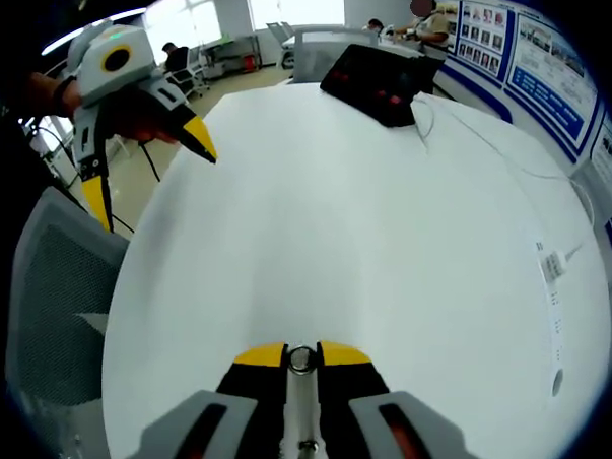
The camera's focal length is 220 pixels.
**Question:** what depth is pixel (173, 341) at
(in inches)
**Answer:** 5.8 inches

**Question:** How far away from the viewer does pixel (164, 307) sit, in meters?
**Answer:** 0.167 meters

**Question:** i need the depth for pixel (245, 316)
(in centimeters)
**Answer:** 16.3 centimeters

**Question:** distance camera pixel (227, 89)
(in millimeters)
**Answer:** 2622 millimeters

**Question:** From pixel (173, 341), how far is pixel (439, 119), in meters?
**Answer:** 0.565 meters

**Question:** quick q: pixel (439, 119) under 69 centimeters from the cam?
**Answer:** Yes

